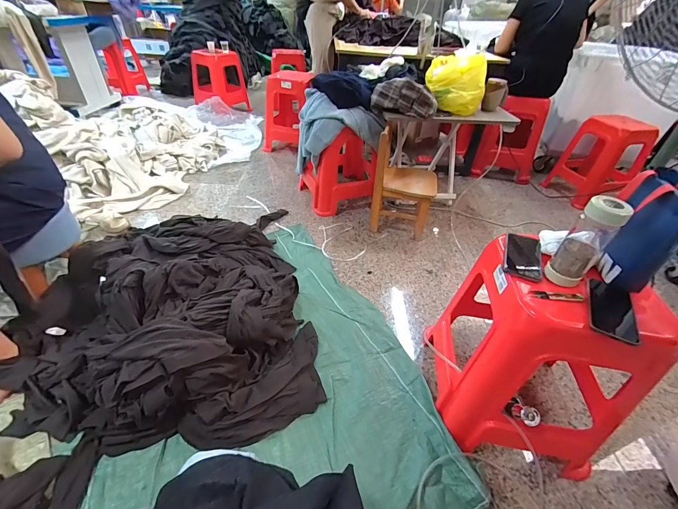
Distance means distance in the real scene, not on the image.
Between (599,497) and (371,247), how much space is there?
43.15 inches

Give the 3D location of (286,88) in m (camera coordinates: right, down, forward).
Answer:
(-0.337, -1.064, 1.985)

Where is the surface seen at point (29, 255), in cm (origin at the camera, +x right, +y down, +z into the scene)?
(-102.0, 0.2, 102.3)

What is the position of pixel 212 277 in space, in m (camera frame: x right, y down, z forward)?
(-0.453, 0.082, 1.113)

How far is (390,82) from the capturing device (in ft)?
4.384

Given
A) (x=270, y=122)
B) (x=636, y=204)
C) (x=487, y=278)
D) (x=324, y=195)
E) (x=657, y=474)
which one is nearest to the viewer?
(x=636, y=204)

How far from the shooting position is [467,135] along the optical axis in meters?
2.264

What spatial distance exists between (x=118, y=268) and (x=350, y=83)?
120.4 centimetres

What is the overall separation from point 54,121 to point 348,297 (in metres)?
1.677

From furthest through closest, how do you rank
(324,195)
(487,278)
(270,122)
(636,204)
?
1. (270,122)
2. (324,195)
3. (487,278)
4. (636,204)

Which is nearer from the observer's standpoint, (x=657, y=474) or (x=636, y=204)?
(x=636, y=204)

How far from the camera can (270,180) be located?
1947 millimetres

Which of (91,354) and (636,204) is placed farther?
(91,354)

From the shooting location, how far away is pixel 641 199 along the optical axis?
577 mm

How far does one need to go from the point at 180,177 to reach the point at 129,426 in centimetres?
151.5

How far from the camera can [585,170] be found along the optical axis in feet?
6.206

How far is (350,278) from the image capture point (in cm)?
132.9

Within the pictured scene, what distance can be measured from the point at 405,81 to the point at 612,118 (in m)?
1.262

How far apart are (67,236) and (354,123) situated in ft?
3.980

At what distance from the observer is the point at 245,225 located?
1342mm

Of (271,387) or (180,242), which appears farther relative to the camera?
(180,242)

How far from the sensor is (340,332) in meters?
1.121

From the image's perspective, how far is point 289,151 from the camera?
2280 millimetres
